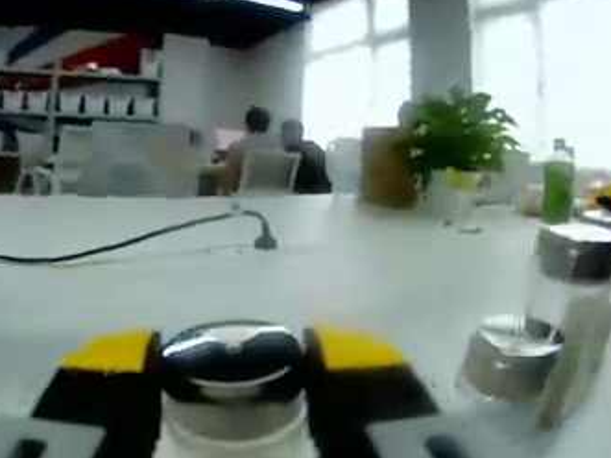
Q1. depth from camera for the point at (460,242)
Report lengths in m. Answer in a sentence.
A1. The estimated depth of the point at (460,242) from the camera is 0.74 m.

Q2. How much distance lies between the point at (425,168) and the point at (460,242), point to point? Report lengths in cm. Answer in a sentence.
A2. The 3D distance between the point at (425,168) and the point at (460,242) comes to 39 cm.

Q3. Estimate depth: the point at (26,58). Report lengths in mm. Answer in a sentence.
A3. The z-distance from the camera to the point at (26,58) is 3572 mm.

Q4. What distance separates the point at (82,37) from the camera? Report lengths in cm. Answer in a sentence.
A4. Relative to the camera, the point at (82,37) sits at a depth of 396 cm.

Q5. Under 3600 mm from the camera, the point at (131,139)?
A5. yes

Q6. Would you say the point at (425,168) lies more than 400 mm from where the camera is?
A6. yes

